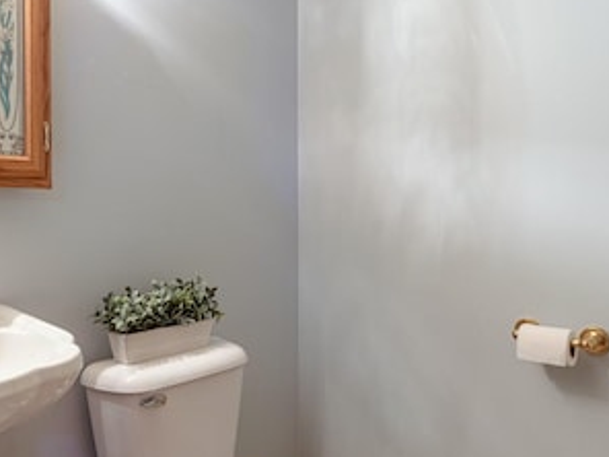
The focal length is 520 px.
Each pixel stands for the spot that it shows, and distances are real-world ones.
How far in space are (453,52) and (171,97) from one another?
0.86 metres

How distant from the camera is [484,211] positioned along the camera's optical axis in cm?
162

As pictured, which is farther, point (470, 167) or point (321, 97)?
point (321, 97)

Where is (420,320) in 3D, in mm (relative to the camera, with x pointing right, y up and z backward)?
(351, -294, -1739)

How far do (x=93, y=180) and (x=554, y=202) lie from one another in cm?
125

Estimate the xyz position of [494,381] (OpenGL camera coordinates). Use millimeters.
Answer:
(529, -444, -1605)

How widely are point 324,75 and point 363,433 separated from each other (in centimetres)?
129

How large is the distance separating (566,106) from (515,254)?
0.41 meters

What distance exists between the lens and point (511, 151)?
158 centimetres

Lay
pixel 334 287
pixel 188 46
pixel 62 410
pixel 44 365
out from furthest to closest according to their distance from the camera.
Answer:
pixel 334 287, pixel 188 46, pixel 62 410, pixel 44 365

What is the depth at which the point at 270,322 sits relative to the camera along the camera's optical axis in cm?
192

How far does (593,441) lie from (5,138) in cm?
165

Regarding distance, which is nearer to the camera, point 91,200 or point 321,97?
point 91,200

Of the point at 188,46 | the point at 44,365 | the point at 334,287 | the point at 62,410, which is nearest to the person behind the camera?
the point at 44,365

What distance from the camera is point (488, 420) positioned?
1.62m

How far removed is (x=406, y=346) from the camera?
1766 millimetres

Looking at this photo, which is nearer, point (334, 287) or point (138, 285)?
point (138, 285)

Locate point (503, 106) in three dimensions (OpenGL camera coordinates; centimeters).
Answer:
(54, 35, -158)

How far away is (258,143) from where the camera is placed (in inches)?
73.5

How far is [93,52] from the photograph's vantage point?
137cm

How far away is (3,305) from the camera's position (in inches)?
45.4

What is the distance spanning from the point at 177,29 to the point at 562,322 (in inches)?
54.4

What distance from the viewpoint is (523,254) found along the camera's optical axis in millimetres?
1562
